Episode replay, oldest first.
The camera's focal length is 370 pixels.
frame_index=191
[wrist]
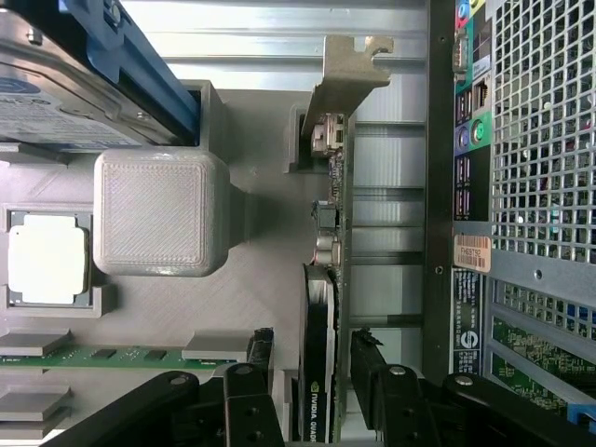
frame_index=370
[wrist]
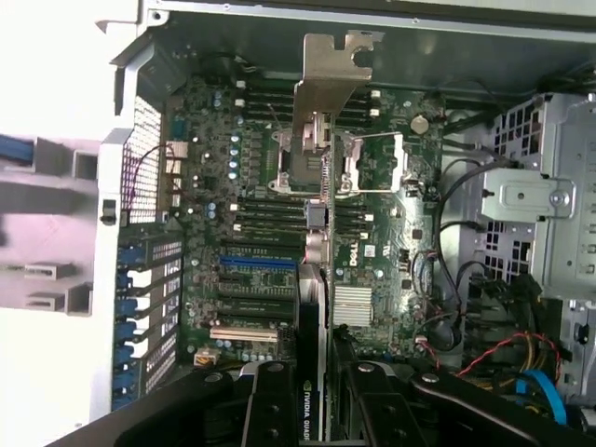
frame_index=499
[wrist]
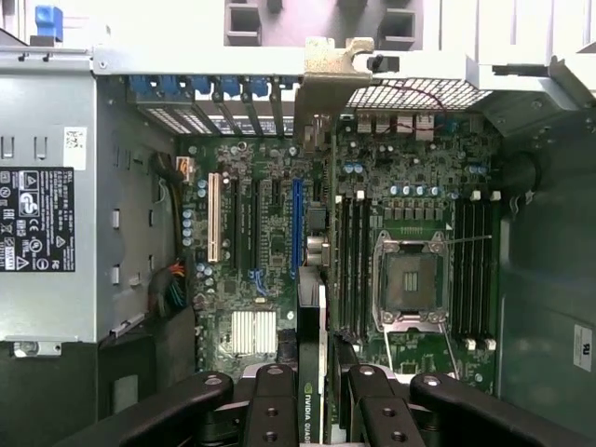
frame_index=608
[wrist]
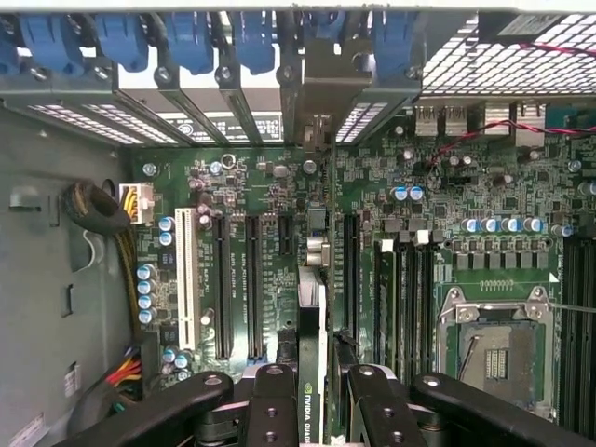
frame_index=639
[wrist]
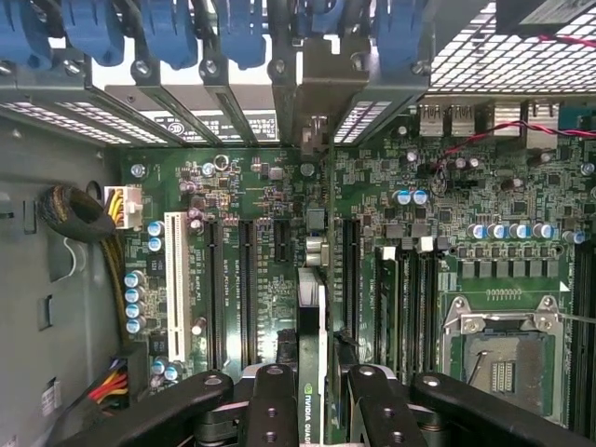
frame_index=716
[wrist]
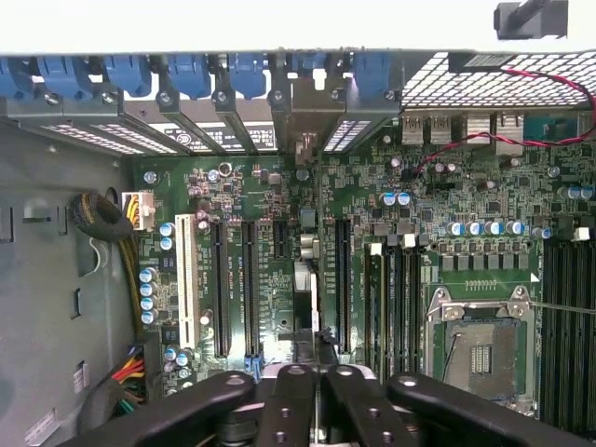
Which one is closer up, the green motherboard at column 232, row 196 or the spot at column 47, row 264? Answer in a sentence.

That would be the spot at column 47, row 264.

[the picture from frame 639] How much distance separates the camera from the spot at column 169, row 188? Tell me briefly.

21.7 centimeters, roughly.

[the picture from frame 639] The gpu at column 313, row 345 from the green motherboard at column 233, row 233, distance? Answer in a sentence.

My estimate is 10.1 centimeters.

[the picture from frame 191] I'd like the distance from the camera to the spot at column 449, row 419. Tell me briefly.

Depth: 9.2 centimeters.

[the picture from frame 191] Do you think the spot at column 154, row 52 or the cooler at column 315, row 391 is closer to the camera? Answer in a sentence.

The closer one is the spot at column 154, row 52.

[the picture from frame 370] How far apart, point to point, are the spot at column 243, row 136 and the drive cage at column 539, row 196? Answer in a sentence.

It's about 30.3 centimeters.

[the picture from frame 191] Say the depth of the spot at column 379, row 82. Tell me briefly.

Roughly 10.1 centimeters.

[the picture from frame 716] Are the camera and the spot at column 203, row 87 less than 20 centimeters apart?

Yes

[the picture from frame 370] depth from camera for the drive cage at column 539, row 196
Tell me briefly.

33.5 centimeters from the camera.

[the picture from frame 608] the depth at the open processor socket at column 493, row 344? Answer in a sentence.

It's about 23.7 centimeters away.

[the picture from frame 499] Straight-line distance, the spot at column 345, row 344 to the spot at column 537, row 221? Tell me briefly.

Roughly 26.7 centimeters.

